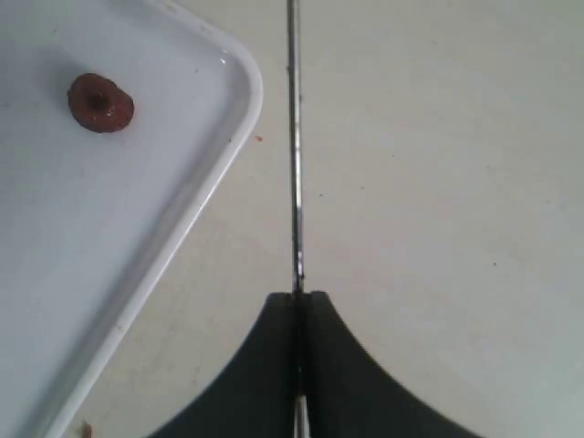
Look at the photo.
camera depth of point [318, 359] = 83 mm
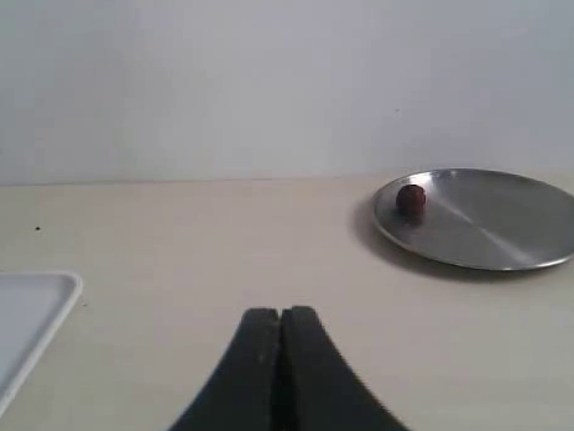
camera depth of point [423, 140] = 701 mm
